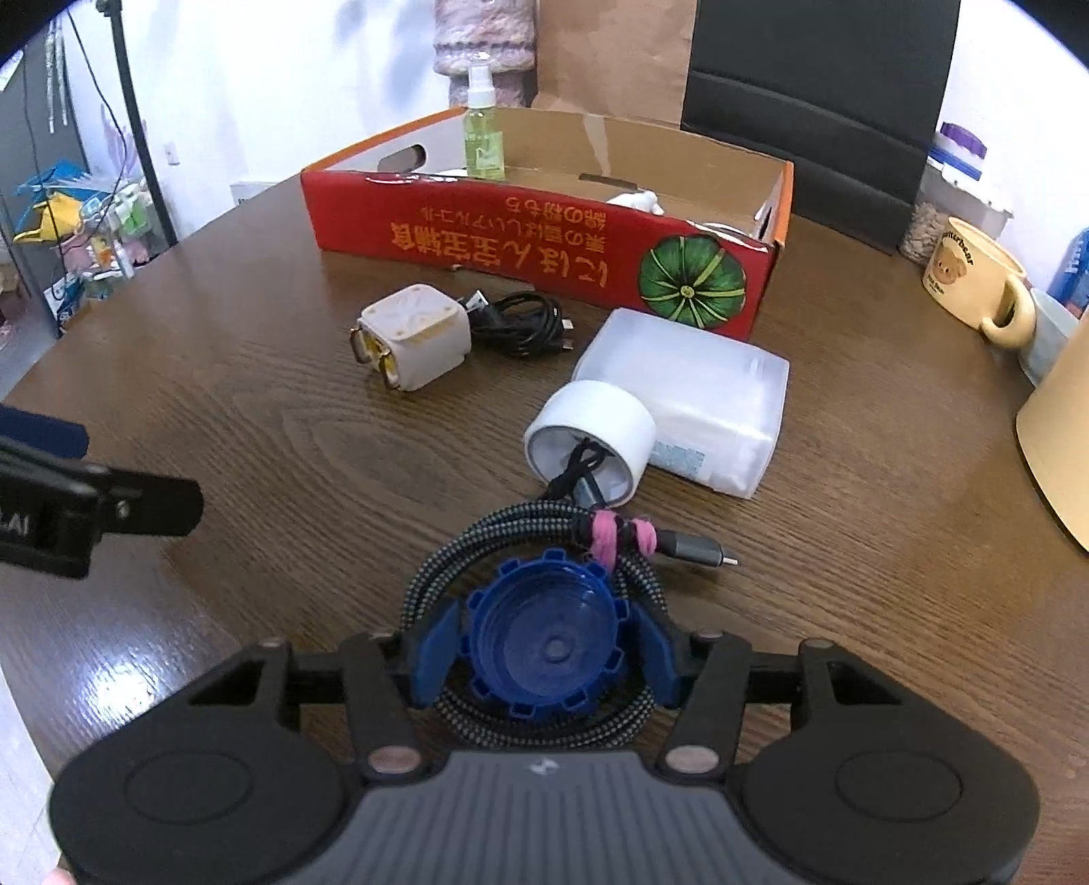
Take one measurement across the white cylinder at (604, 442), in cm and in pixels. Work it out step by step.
Actual size ≈ 4.3 cm
Opposite edges: (536, 418), (648, 459)
Size in the image = √((648 − 536)² + (459 − 418)²) = 119 px
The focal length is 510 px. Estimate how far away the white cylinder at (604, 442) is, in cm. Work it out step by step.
Distance = focal length × actual size ÷ size in the image = 510 × 4.3 ÷ 119 = 18.4 cm
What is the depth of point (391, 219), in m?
0.290
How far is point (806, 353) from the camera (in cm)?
27.1
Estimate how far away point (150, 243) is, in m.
1.239
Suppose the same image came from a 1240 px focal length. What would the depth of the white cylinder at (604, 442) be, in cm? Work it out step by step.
Distance = focal length × actual size ÷ size in the image = 1240 × 4.3 ÷ 119 = 44.8 cm
